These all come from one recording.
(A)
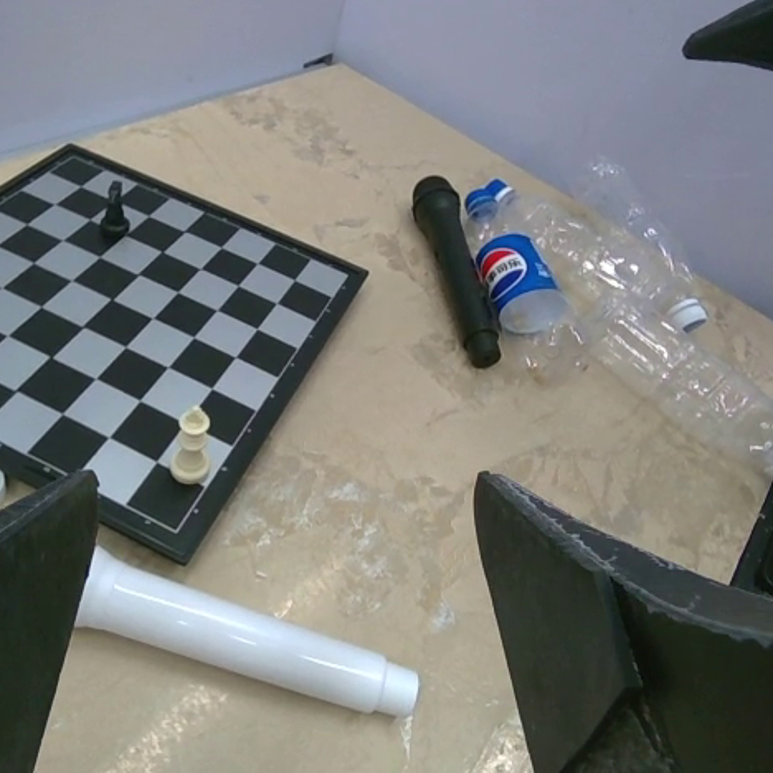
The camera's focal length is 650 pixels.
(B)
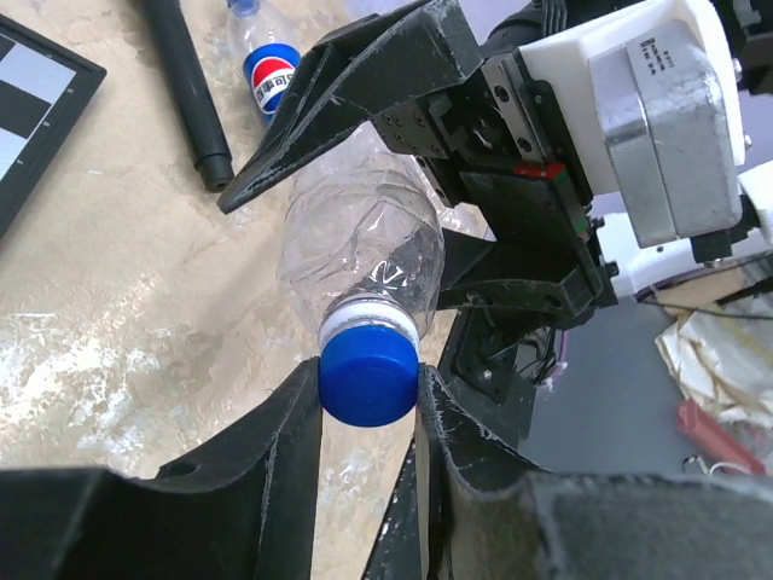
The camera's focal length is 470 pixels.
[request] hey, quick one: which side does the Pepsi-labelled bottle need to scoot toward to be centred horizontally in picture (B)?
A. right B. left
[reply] A.
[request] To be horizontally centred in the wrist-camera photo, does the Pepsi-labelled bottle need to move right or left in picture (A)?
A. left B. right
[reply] A.
